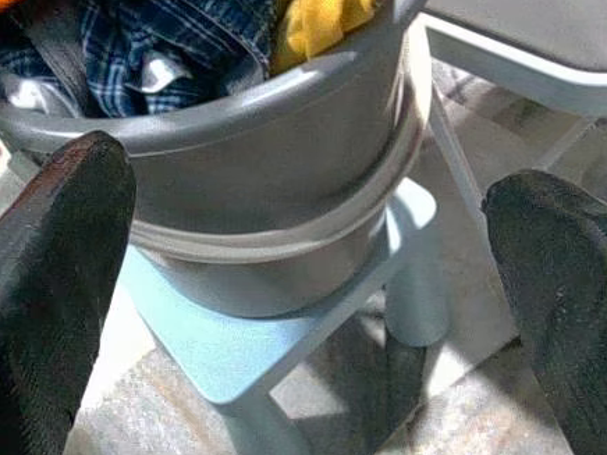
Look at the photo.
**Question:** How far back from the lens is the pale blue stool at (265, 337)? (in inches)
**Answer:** 21.3

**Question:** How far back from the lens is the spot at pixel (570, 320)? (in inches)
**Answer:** 3.2

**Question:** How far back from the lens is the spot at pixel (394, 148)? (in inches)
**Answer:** 15.2

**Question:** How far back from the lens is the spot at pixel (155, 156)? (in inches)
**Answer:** 10.5

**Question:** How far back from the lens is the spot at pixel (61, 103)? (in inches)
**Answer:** 10.6

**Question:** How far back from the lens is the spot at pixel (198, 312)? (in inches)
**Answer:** 22.5

